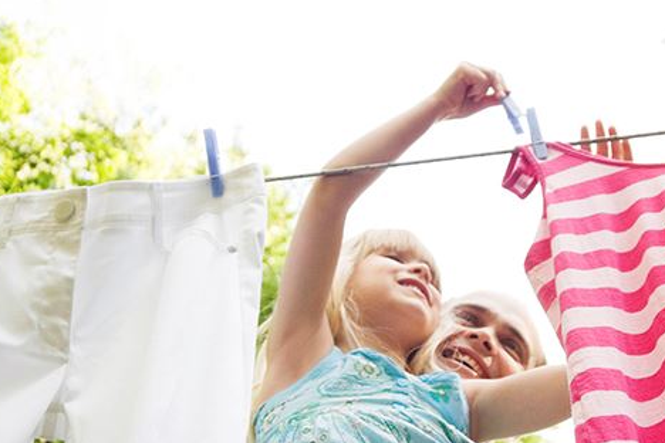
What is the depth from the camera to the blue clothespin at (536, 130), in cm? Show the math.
Edge pixels: (527, 108), (543, 160)
Physical span across the line of sight ≈ 9.9 cm
Apparent span = √((543 - 527)² + (160 - 108)²) = 54 px
Focal length ≈ 1210 px
Distance = focal length · physical span / apparent span = 1210 · 9.9 / 54 = 221.8 cm
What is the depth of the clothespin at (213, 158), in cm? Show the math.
Edge pixels: (208, 127), (218, 197)
Physical span across the line of sight ≈ 11.6 cm
Apparent span = √((218 - 208)² + (197 - 127)²) = 71 px
Distance = focal length · physical span / apparent span = 1210 · 11.6 / 71 = 197.7 cm
